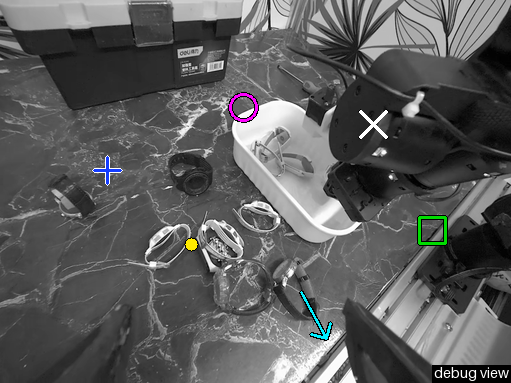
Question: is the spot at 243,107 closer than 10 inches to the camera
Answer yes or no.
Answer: no

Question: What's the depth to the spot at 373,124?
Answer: 5.5 inches

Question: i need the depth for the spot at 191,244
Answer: 11.8 inches

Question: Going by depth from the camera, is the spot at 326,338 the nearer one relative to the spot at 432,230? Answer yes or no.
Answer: yes

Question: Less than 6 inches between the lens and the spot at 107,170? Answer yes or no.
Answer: no

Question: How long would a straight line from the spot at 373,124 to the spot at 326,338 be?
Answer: 10.1 inches

